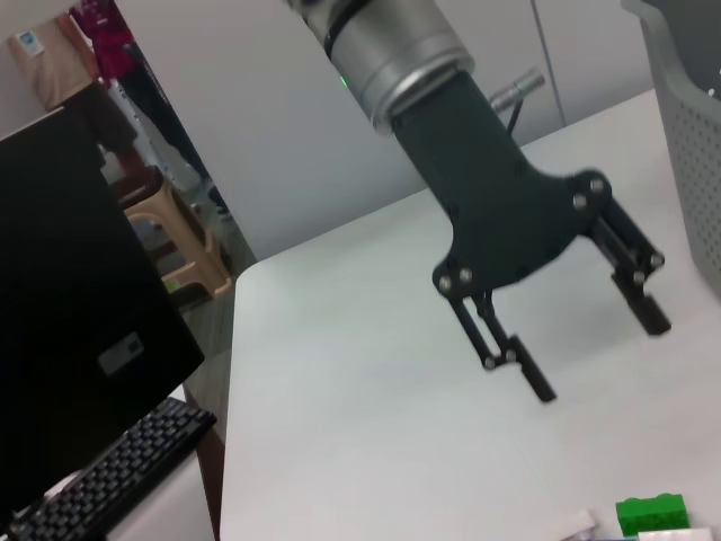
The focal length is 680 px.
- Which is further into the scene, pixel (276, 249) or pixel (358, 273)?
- Pixel (276, 249)
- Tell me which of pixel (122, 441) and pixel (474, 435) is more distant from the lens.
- Pixel (122, 441)
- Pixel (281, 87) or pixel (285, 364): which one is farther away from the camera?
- Pixel (281, 87)
